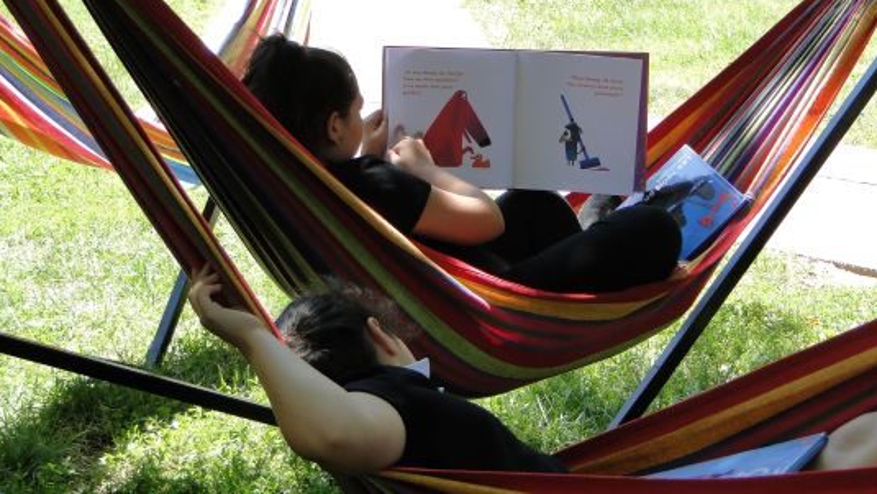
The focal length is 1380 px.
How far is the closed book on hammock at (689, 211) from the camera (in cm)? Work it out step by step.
Edge pixels: (746, 193), (680, 260)
True size ≈ 16.3 cm
Apparent size = √((746 − 680)² + (260 − 193)²) = 94 px
Depth = focal length × true size ÷ apparent size = 1380 × 16.3 ÷ 94 = 239.3 cm
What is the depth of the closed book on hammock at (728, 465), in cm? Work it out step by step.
Edge pixels: (646, 477), (827, 434)
True size ≈ 21.8 cm
Apparent size = √((827 − 646)² + (477 − 434)²) = 186 px
Depth = focal length × true size ÷ apparent size = 1380 × 21.8 ÷ 186 = 161.7 cm
